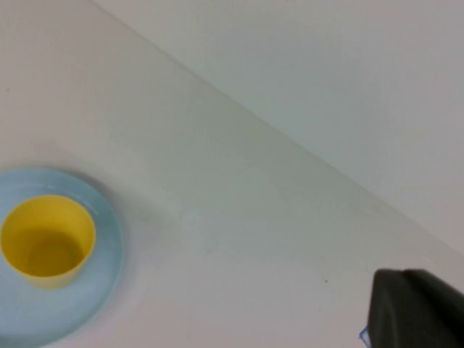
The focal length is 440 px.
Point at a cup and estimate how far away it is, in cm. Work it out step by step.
Position in the image: (48, 235)
Edges: (22, 275), (72, 200)
Apparent size = √((72 - 22)² + (275 - 200)²) = 90 px
Physical size ≈ 9.2 cm
Depth = focal length · physical size / apparent size = 440 · 9.2 / 90 = 45.0 cm
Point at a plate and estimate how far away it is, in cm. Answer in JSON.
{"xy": [38, 317], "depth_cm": 42.6}
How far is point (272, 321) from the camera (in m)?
0.489
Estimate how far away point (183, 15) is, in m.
0.569
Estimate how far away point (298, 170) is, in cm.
58.7
